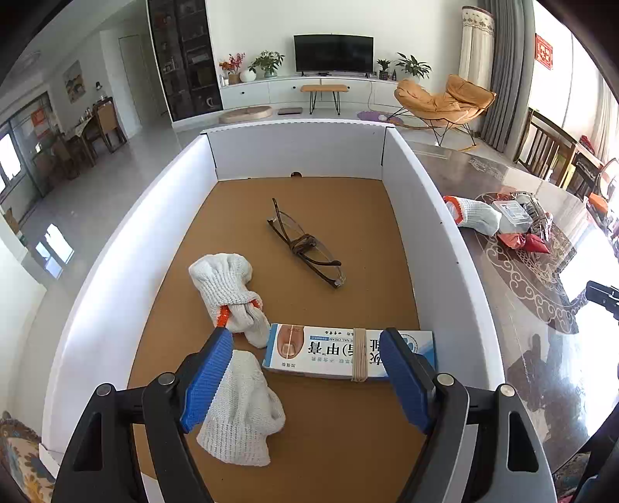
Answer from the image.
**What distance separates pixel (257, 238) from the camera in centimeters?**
About 29cm

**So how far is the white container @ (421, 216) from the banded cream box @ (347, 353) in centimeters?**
About 15cm

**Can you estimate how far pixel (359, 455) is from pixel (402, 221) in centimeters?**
About 25cm

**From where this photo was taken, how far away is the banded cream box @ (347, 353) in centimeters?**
About 17cm

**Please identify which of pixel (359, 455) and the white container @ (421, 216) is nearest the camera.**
Pixel (359, 455)

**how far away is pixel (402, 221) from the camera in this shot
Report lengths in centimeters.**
About 27cm

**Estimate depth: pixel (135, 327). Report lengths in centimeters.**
About 21cm

